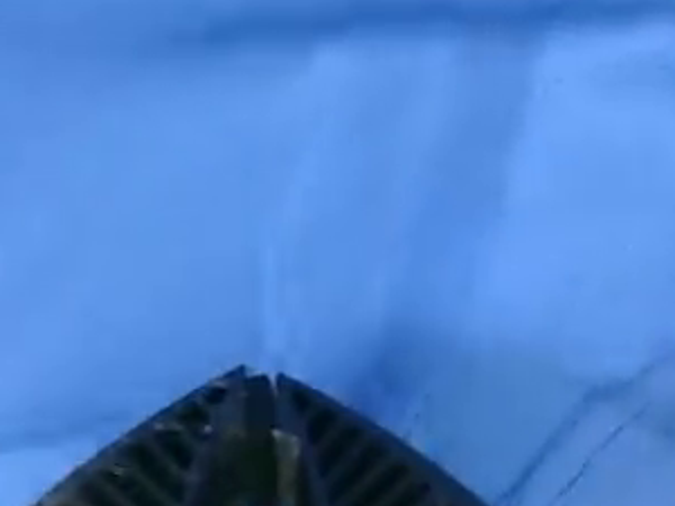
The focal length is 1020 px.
- Tell me the distance from the viewpoint to the blue shirt at pixel [194, 79].
A) 13.6 cm
B) 39.6 cm
C) 23.2 cm
- A
- Next, the distance between the blue shirt at pixel [194, 79] and the point at [482, 412].
A) 12.8 cm
B) 6.6 cm
- B
- How far is the point at [1, 311] away from the point at [367, 248]?
A) 9.6 cm
B) 3.0 cm
C) 5.4 cm
D) 1.7 cm
- C
- What distance is the point at [556, 91] from the camera at?
A) 25.2 cm
B) 13.8 cm
- B
- The point at [1, 311] — depth?
A) 32.0 cm
B) 14.8 cm
- B
- At what distance from the camera does the point at [482, 412] appear?
A) 15.5 cm
B) 10.1 cm
- A
- The point at [331, 133] is less than 8 cm from camera, true?
A) No
B) Yes
- A
